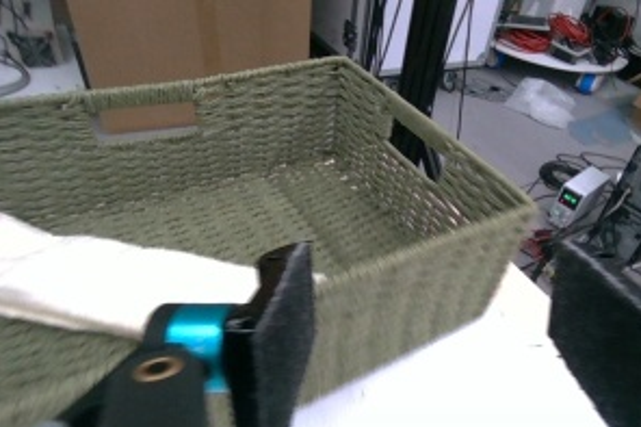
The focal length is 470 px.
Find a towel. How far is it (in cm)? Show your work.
Pixel: (14, 272)
Opposite edges: (73, 329), (94, 238)
Size in the image = √((94 - 73)² + (329 - 238)²) = 93 px
True size ≈ 6.7 cm
Distance from the camera = focal length · true size / size in the image = 470 · 6.7 / 93 = 33.9 cm
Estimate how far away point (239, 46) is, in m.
1.576
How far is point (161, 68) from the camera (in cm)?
151.1
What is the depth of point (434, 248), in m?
0.276
